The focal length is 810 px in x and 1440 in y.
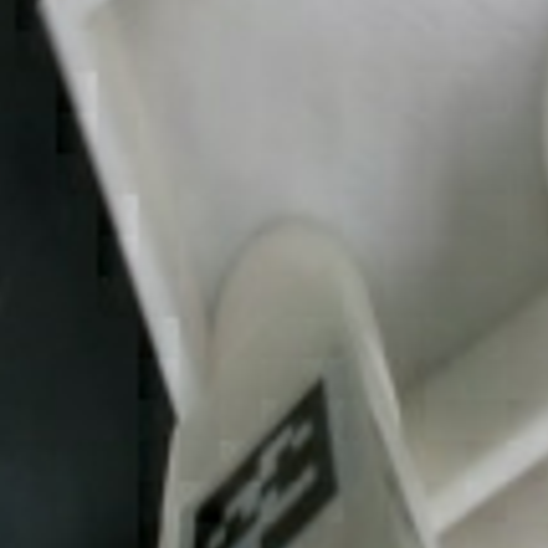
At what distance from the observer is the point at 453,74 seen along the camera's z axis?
0.149m

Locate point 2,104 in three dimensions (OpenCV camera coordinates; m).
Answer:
(-0.048, -0.017, 0.148)

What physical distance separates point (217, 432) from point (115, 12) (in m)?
0.050

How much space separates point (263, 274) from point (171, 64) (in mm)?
27

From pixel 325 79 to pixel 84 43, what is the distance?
0.047m

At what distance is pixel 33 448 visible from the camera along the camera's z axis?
16.0 cm

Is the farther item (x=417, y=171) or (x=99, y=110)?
(x=417, y=171)

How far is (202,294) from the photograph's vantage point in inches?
6.03

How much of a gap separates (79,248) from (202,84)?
2.9 cm

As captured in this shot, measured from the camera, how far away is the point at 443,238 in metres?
0.154

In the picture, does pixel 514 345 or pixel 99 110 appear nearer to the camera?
pixel 99 110

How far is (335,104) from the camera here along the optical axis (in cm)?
14.9

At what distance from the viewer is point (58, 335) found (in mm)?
156

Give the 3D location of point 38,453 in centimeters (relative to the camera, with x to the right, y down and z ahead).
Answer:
(-4.6, 2.0, 16.0)

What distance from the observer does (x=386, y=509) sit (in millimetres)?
80

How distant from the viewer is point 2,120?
0.488ft

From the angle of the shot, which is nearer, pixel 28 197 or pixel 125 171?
pixel 125 171

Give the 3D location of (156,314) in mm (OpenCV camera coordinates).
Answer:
(-18, 4, 127)

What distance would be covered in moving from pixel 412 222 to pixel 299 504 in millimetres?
69

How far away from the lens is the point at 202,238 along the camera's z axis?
152mm
